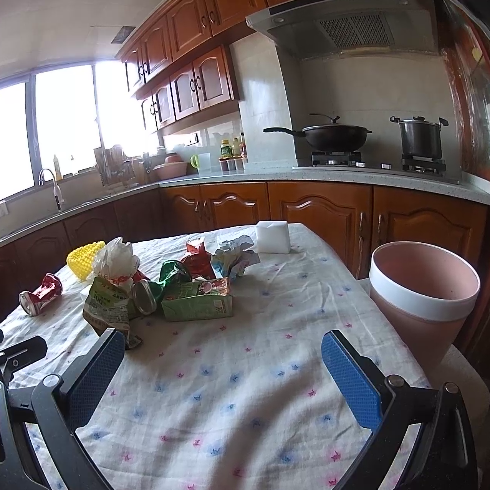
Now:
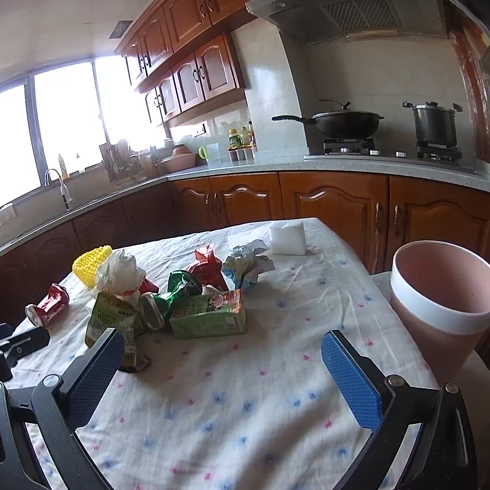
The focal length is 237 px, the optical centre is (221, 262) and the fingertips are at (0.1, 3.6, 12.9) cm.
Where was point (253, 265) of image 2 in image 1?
[240, 258]
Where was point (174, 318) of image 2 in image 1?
[166, 300]
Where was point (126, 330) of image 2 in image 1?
[121, 310]
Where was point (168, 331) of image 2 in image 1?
[159, 314]
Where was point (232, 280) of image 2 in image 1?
[220, 272]
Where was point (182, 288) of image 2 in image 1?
[175, 275]
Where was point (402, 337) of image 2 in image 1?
[379, 321]
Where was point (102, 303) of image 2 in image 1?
[98, 286]
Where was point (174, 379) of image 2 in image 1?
[164, 356]
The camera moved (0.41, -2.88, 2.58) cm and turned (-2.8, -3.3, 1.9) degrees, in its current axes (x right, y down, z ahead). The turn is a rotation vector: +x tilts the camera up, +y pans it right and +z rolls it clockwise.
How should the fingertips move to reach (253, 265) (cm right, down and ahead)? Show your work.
In image 1: (240, 258)
Lens distortion: small
Without the rotation = (240, 258) rotated by (2.8, 3.3, -1.9) degrees = (254, 245)
Disparity in y = 245 - 265 = -20 px
Pixels from centre = 245 - 262 = -17 px
Depth = (focal length · move down - pixels from centre · move ahead) / disparity = (237 · (-2.88) - (-17) · 2.58) / (-20) = (-682.56 - (-43.86)) / (-20) = -638.7 / (-20) = 31.9 cm
Right of the camera = (x - centre x) · depth / focal length = (253 - 221) · 31.9 / 237 = 4.3 cm
Down from the camera = (y - centre y) · depth / focal length = (265 - 262) · 31.9 / 237 = 0.4 cm
From the fingertips = (right, down, depth) - fingertips = (4.3, 0.4, 31.9) - (0.1, 3.6, 12.9) = (4.2, -3.2, 19.0) cm
If I closed now, would that point be between the fingertips? no
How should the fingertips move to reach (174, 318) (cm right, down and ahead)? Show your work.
In image 1: (166, 300)
Lens distortion: small
Without the rotation = (166, 300) rotated by (2.8, 3.3, -1.9) degrees = (182, 289)
Disparity in y = 289 - 318 = -29 px
Pixels from centre = 289 - 262 = 27 px
Depth = (focal length · move down - pixels from centre · move ahead) / disparity = (237 · (-2.88) - 27 · 2.58) / (-29) = (-682.56 - 69.66) / (-29) = -752.22 / (-29) = 25.9 cm
Right of the camera ≈ -5.3 cm
Down from the camera ≈ 6.4 cm
From the fingertips = (right, down, depth) - fingertips = (-5.3, 6.4, 25.9) - (0.1, 3.6, 12.9) = (-5.4, 2.8, 13.0) cm
If I closed now, would that point be between the fingertips? no
